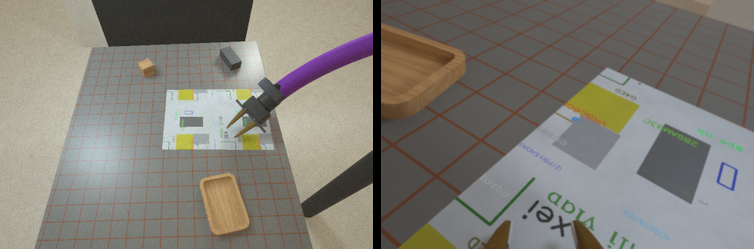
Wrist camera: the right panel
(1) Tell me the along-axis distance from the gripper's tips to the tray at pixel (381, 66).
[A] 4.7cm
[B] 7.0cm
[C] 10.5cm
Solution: C
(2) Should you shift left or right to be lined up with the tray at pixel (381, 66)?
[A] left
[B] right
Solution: A
